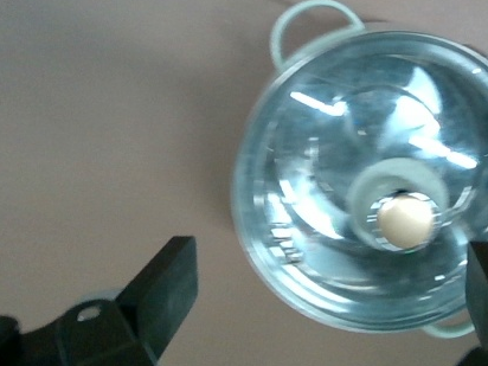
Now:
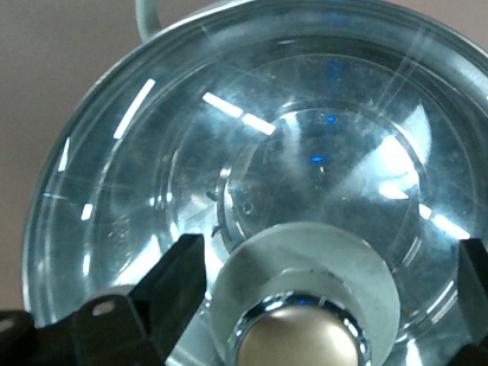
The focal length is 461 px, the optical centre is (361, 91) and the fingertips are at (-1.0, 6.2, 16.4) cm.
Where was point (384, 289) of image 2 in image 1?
[437, 186]
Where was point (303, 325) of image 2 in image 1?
[405, 205]
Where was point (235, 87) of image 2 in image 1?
[319, 86]
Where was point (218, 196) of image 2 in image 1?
[309, 156]
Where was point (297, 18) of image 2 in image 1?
[366, 46]
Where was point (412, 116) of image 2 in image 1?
[425, 86]
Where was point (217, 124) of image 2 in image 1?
[305, 114]
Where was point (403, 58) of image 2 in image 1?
[424, 59]
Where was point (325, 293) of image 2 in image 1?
[410, 190]
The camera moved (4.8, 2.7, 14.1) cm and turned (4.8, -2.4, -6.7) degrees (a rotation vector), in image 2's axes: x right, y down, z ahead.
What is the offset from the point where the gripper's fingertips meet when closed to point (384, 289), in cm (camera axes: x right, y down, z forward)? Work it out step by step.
In image 1: (437, 186)
Lens distortion: small
Corrected for the turn = (437, 186) rotated by (-4.8, 2.4, 6.7) degrees = (445, 238)
Disparity in x = 445 − 384 = 61 px
Pixels from centre = 445 − 361 = 84 px
Depth = (focal length × move right − pixels from centre × move ahead) / disparity = (461 × 4.8 − 84 × 14.1) / 61 = (2212.8 − 1184.4) / 61 = 1028.4 / 61 = 16.9 cm
Right of the camera = (x − centre x) × depth / focal length = (384 − 361) × 16.9 / 461 = 0.8 cm
Down from the camera = (y − centre y) × depth / focal length = (289 − 91) × 16.9 / 461 = 7.3 cm
From the fingertips = (right, down, depth) − fingertips = (0.8, 7.3, 16.9) − (-1.0, 6.2, 16.4) = (1.8, 1.1, 0.5) cm
Is that point where the fingertips would close? maybe
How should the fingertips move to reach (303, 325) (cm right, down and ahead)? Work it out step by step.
In image 1: (405, 205)
Lens distortion: small
Corrected for the turn = (405, 205) rotated by (-4.8, 2.4, 6.7) degrees = (410, 253)
Disparity in x = 410 − 303 = 107 px
Pixels from centre = 410 − 361 = 49 px
Depth = (focal length × move right − pixels from centre × move ahead) / disparity = (461 × 4.8 − 49 × 14.1) / 107 = (2212.8 − 690.9) / 107 = 1521.9 / 107 = 14.2 cm
Right of the camera = (x − centre x) × depth / focal length = (303 − 361) × 14.2 / 461 = -1.8 cm
Down from the camera = (y − centre y) × depth / focal length = (325 − 91) × 14.2 / 461 = 7.2 cm
From the fingertips = (right, down, depth) − fingertips = (-1.8, 7.2, 14.2) − (-1.0, 6.2, 16.4) = (-0.8, 1.0, -2.2) cm
Is that point where the fingertips would close? yes
